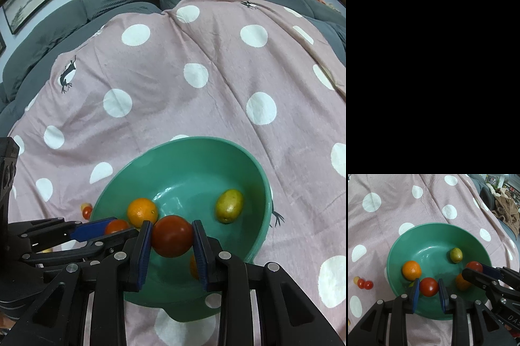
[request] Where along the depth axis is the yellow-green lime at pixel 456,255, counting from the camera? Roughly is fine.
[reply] 20 centimeters.
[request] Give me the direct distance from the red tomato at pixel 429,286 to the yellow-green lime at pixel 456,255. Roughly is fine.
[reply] 13 centimeters.
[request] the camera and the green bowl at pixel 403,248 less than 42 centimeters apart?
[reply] Yep.
